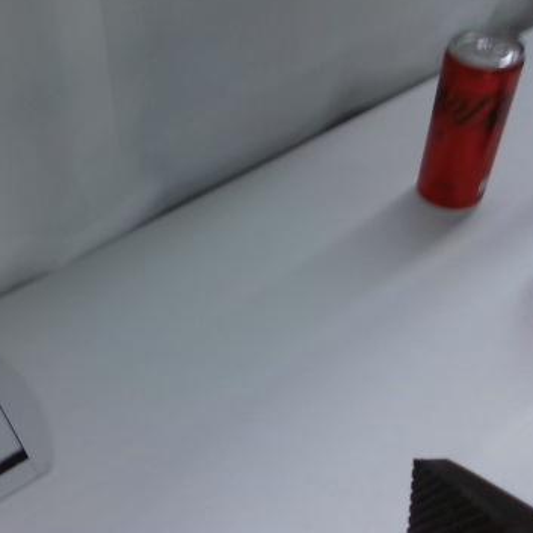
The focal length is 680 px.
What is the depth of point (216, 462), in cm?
44.8
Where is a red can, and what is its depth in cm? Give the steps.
Pixel: (482, 56)
Edges: (440, 205), (491, 33)
Size in pixels = sqrt((491 - 440)^2 + (205 - 33)^2) = 179 px
Physical size ≈ 13.4 cm
Distance = focal length * physical size / size in pixels = 680 * 13.4 / 179 = 50.9 cm
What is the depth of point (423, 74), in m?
0.708
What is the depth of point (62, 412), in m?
0.486
